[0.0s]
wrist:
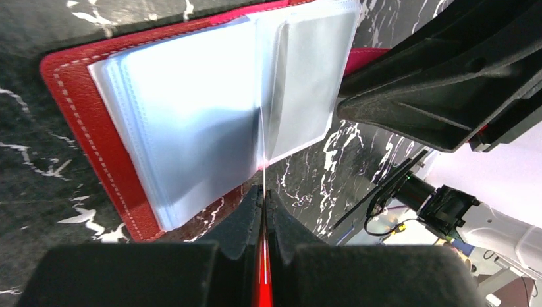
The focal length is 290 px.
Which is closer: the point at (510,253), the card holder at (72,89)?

the card holder at (72,89)

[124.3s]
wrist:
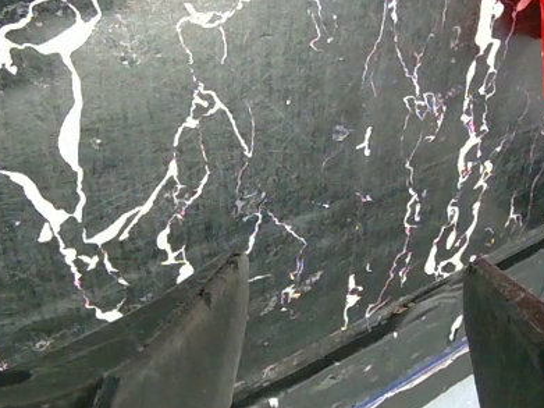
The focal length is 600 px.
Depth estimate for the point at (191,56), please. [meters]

approx. 0.209 m

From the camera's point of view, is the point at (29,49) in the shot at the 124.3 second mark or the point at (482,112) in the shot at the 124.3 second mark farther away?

the point at (482,112) in the shot at the 124.3 second mark

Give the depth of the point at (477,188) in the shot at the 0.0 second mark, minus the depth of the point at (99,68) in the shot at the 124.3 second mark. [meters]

0.569 m

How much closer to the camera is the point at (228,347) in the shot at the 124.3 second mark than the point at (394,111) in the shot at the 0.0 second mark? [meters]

0.055 m

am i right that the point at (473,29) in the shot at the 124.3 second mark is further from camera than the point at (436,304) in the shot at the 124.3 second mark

no

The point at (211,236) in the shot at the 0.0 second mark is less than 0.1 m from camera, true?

yes

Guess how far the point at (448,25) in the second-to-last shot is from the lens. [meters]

approx. 0.165 m

